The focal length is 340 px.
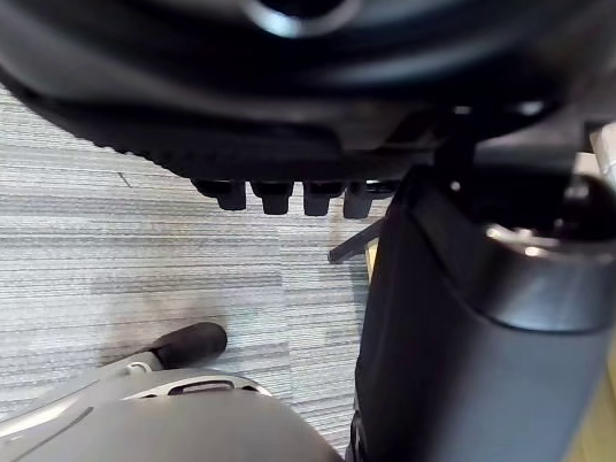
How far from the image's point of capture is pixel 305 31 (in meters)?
0.04

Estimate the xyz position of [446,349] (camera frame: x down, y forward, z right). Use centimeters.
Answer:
(1.5, 4.3, 1.7)

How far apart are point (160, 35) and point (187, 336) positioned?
1.723 ft

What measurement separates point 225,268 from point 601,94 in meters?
0.56

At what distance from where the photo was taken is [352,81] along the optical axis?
1.77 inches

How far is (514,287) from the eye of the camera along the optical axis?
38mm

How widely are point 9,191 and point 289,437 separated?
1.949 ft

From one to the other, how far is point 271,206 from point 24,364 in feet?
1.71

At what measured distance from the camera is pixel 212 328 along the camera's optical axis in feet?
1.73

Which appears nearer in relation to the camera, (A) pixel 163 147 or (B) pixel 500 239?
(B) pixel 500 239

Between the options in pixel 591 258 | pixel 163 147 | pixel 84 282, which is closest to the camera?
pixel 591 258

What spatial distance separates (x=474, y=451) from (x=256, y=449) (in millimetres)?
47

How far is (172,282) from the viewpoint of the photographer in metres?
0.54

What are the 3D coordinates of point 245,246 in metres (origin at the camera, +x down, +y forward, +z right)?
(0.027, 0.588, -0.109)

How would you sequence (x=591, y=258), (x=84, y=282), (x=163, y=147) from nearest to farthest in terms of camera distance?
(x=591, y=258) → (x=163, y=147) → (x=84, y=282)

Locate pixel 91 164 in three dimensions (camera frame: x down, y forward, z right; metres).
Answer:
(-0.102, 0.529, -0.335)

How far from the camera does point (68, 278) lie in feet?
1.60

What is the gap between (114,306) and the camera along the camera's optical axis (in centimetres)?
50.1

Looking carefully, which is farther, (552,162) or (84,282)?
(84,282)

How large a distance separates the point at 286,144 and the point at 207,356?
52.0 centimetres

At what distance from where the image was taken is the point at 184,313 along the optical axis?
0.53 metres

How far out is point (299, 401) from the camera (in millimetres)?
561
